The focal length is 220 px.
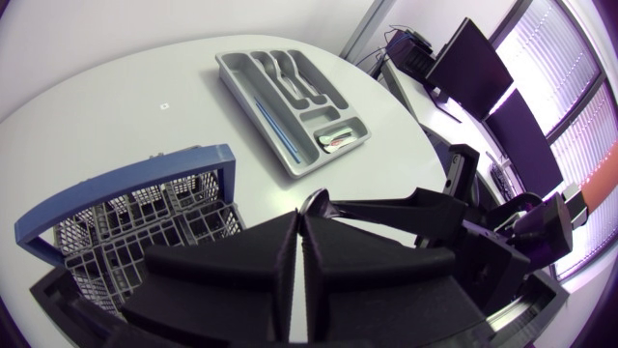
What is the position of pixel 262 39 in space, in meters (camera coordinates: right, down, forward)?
(-0.138, -0.431, 0.707)

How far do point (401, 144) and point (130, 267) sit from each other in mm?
729

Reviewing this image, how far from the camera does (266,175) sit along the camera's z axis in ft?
1.32

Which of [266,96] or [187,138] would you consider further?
[266,96]

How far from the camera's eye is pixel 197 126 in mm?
401

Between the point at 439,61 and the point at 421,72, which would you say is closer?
the point at 439,61

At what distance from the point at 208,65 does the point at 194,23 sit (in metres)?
0.18

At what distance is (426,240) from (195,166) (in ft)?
0.59

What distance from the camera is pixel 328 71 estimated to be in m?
0.74

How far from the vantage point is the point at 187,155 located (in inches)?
5.29

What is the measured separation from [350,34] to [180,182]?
4.204 feet

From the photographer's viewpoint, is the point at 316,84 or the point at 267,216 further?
the point at 316,84

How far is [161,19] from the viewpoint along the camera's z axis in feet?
1.42

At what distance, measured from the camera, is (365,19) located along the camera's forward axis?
2.427ft

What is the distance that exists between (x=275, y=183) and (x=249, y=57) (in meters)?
0.33

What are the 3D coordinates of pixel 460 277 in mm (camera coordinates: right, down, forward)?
(119, 89, 112)

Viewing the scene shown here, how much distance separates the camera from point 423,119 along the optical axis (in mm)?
877

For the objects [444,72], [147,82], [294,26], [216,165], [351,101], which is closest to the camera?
[216,165]

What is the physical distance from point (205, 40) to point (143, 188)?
25.38 inches

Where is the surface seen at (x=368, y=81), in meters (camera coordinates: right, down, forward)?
(0.283, -0.313, 0.836)

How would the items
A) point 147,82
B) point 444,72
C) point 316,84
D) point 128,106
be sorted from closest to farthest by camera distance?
1. point 128,106
2. point 147,82
3. point 316,84
4. point 444,72

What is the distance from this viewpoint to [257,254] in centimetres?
4.8

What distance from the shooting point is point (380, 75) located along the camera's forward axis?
55.61 inches
